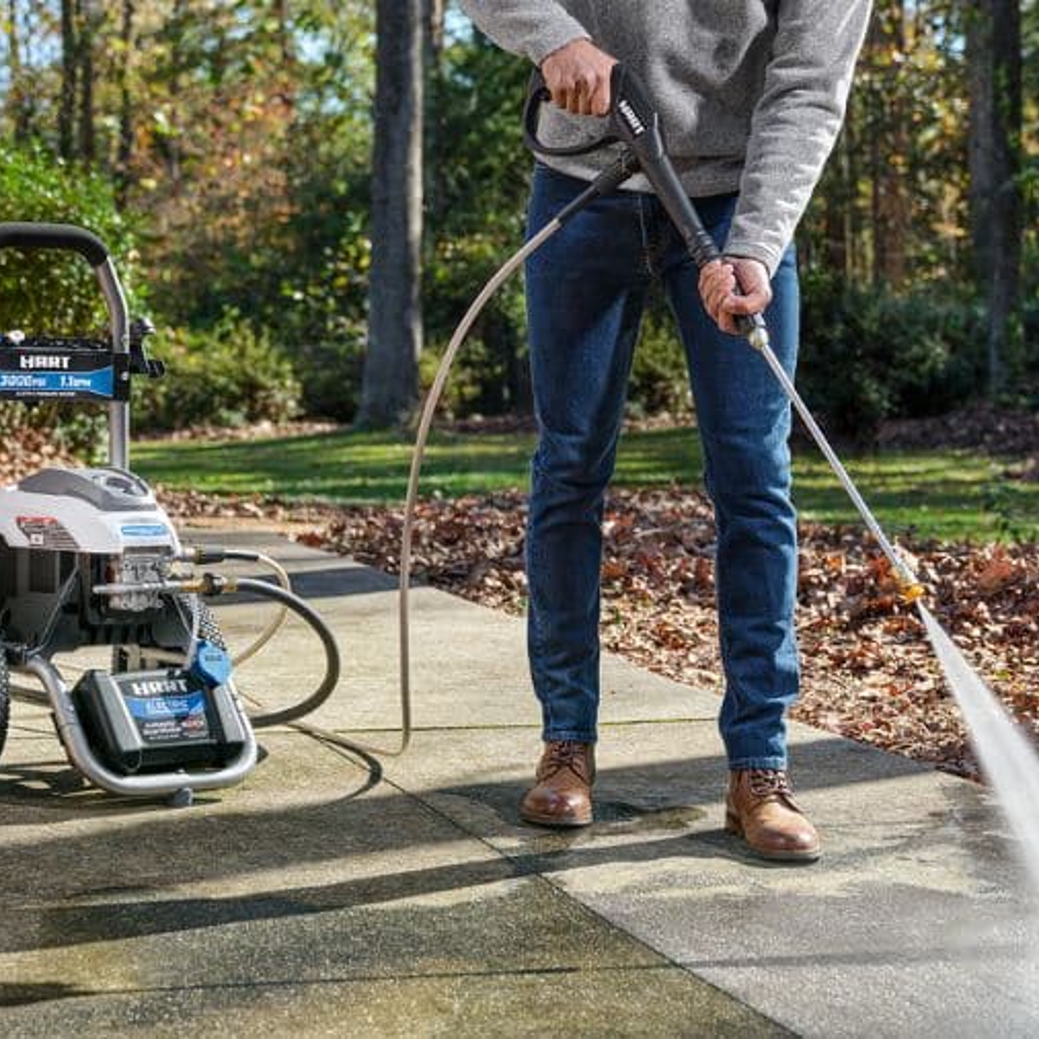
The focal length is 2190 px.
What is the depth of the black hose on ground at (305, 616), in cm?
459.0
